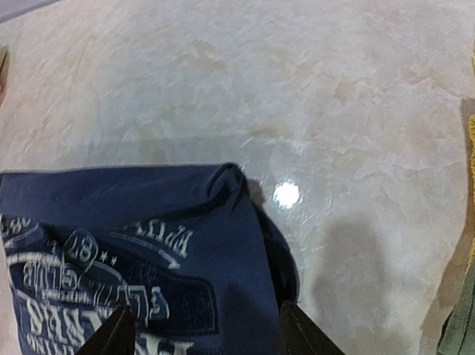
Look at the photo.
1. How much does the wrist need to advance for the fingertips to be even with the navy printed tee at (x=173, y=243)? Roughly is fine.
about 10cm
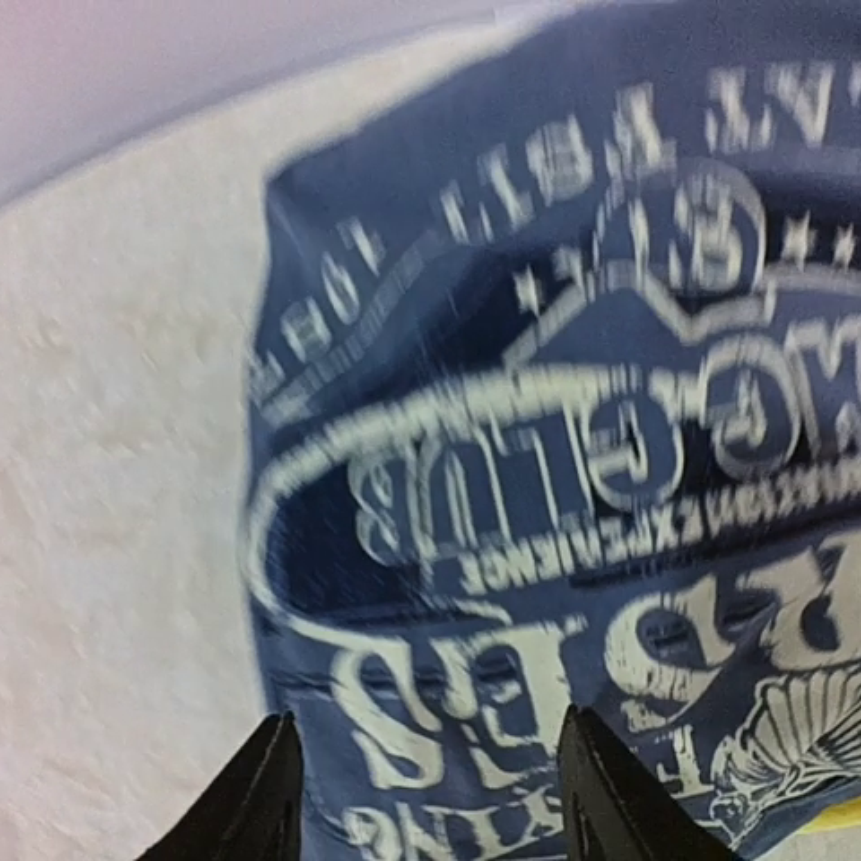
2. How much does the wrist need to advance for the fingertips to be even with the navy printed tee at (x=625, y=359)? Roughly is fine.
about 5cm
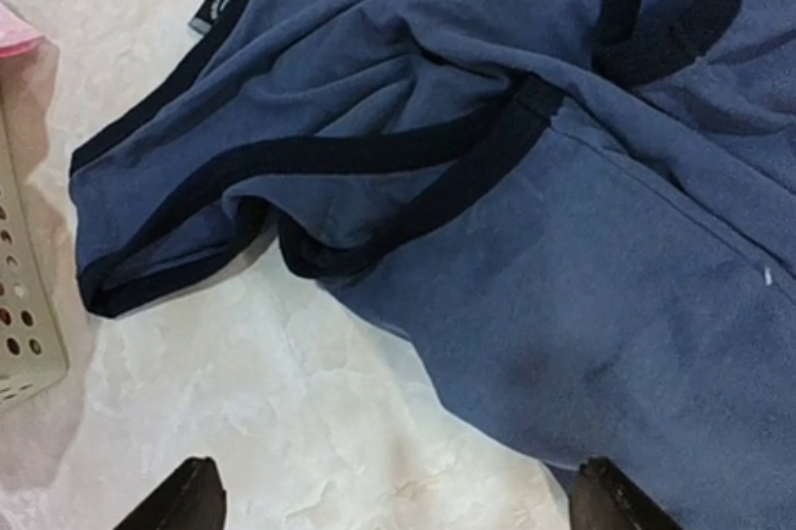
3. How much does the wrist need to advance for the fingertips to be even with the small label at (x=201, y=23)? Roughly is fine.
about 23cm
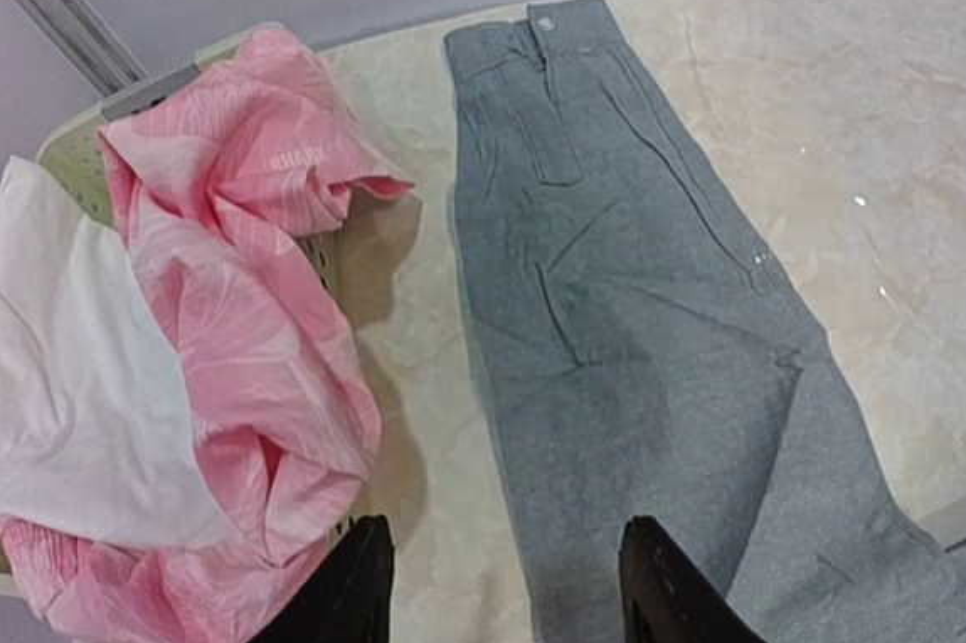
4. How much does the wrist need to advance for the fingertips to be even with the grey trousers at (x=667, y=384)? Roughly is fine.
about 14cm
